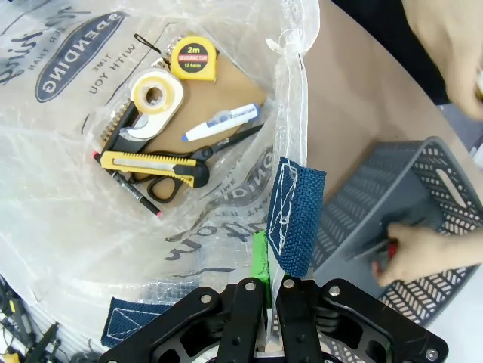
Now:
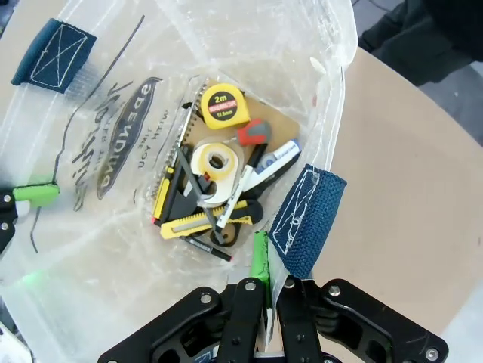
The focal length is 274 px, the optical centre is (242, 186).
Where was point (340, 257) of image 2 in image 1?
hidden
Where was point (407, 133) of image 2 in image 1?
[393, 115]
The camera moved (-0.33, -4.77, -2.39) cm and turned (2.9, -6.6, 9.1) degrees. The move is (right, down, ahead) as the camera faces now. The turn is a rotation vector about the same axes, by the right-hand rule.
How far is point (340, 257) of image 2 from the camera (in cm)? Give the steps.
In image 1: hidden, so can't triangulate
Depth ≈ 41.1 cm
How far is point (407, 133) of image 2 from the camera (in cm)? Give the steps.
In image 1: (393, 115)
Lens distortion: too large to triangulate
Depth ≈ 37.5 cm
